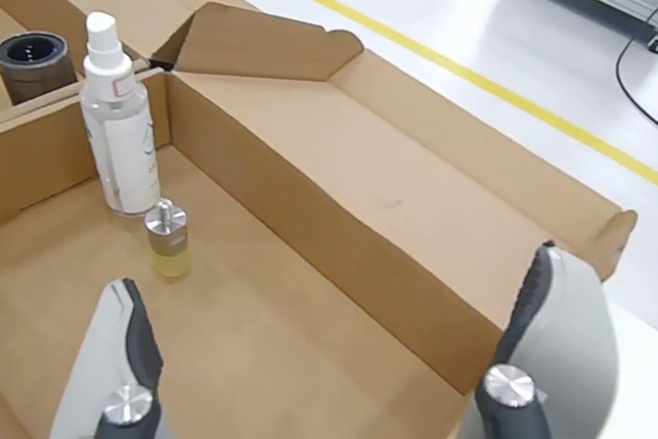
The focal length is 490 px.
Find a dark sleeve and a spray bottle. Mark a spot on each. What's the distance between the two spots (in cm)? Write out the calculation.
Dark sleeve: pixel (30, 66), depth ≈ 34.2 cm
Spray bottle: pixel (122, 128), depth ≈ 30.4 cm
Difference across the image ≈ 10.2 cm
Depth difference = 34.2 − 30.4 = 3.8 cm
Distance = √(difference across the image² + depth difference²) = √(10.2² + 3.8²) = 10.9 cm
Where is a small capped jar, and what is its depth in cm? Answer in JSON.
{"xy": [168, 242], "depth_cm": 31.0}
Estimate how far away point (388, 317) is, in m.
0.337
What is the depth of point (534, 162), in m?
0.475
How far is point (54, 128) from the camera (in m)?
0.333
